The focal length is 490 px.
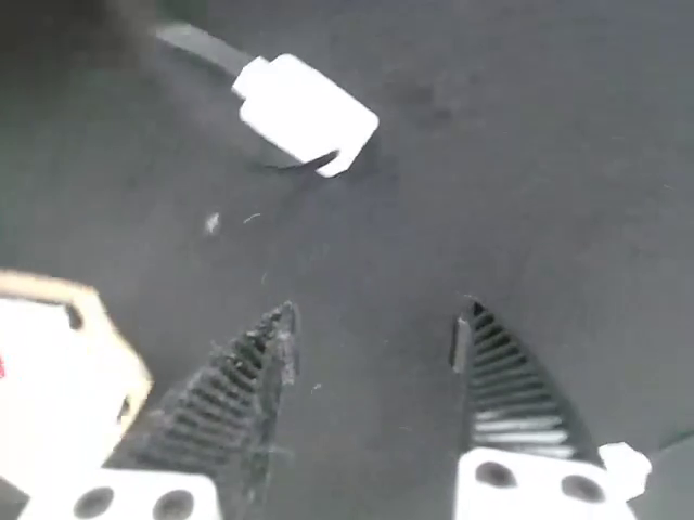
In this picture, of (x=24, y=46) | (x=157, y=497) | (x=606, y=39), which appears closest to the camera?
(x=157, y=497)

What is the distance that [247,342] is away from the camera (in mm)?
111

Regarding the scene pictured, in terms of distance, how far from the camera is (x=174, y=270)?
0.776ft

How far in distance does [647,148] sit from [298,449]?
0.834ft

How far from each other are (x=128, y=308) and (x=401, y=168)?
0.149m

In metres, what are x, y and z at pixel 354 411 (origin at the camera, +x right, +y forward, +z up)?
(0.008, 0.284, -0.091)

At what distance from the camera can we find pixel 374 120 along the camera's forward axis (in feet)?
0.757

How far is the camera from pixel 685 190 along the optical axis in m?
0.278

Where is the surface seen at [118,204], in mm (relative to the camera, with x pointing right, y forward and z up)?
(-100, 222, 22)

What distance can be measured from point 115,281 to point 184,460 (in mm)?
176

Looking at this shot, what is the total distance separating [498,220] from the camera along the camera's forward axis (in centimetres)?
26.1

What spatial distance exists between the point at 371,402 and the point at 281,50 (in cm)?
19.3

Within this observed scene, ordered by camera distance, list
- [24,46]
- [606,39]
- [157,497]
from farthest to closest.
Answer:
[606,39], [24,46], [157,497]

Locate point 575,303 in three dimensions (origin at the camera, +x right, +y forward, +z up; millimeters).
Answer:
(137, 289, -30)

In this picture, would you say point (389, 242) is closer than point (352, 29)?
No

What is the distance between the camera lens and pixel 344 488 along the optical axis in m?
0.301

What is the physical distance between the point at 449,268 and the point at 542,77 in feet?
0.343

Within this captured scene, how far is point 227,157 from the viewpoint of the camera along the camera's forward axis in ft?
0.736

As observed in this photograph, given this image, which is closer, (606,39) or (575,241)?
(606,39)

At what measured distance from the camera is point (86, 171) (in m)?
0.215

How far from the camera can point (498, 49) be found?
232 mm

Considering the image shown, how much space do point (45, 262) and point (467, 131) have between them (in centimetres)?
20.7

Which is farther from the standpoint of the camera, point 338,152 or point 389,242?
point 389,242
